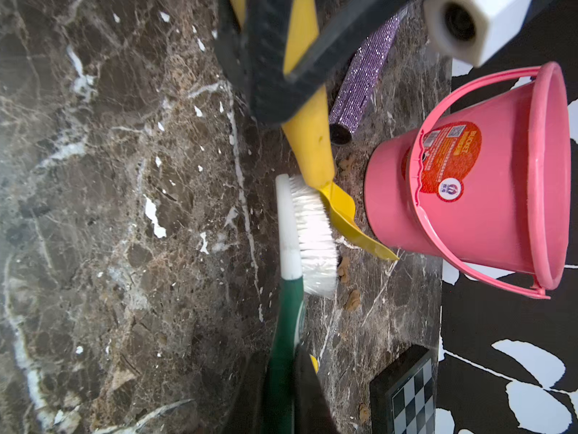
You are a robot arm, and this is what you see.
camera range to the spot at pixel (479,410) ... 49.9 centimeters
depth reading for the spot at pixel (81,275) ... 15.7 centimeters
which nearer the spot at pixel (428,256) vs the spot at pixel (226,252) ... the spot at pixel (226,252)
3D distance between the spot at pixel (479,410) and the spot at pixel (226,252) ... 61.4 centimeters
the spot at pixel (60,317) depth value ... 15.0 centimeters
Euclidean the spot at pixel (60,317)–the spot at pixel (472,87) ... 43.1 centimeters
